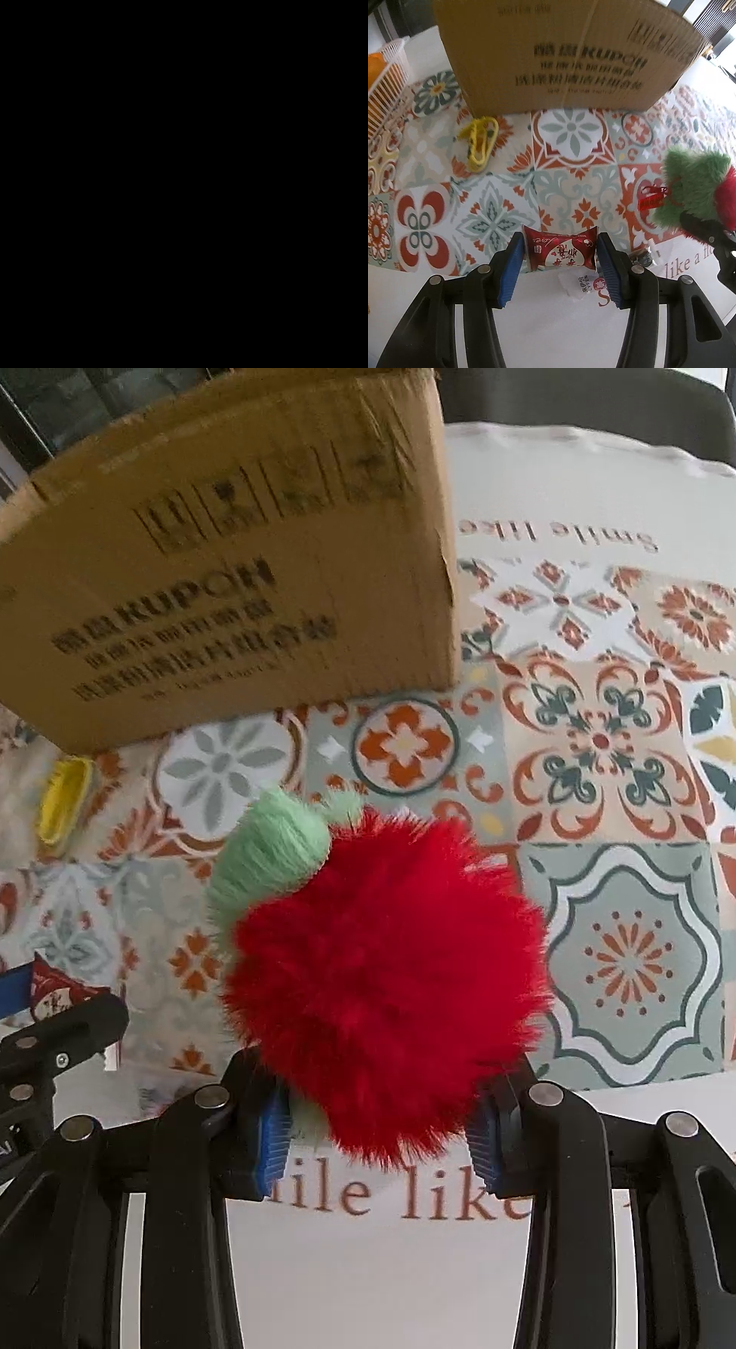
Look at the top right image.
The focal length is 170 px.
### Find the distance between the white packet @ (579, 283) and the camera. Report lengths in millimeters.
141 millimeters

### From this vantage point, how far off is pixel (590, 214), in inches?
6.7 inches

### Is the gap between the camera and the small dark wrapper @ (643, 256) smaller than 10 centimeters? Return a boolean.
false

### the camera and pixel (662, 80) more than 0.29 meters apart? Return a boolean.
false

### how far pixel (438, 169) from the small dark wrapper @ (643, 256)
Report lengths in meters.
0.239 meters

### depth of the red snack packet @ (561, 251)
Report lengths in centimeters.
10.6 centimeters

